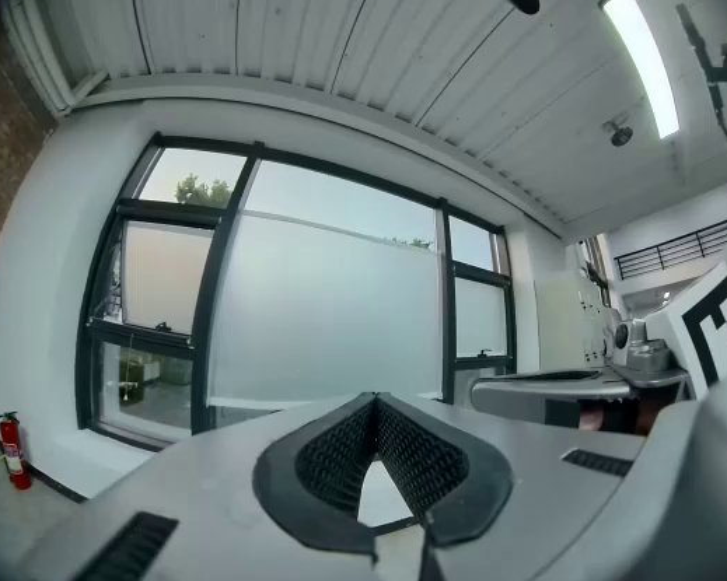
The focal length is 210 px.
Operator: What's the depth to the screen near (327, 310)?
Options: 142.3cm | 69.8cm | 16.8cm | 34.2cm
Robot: 142.3cm
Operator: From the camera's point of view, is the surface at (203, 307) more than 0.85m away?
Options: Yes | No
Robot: Yes
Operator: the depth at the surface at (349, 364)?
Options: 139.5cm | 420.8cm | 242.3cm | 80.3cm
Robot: 139.5cm
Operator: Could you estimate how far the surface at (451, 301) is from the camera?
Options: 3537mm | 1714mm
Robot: 1714mm
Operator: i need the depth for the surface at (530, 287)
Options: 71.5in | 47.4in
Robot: 71.5in
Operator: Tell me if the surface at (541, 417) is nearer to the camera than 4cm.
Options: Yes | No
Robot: No
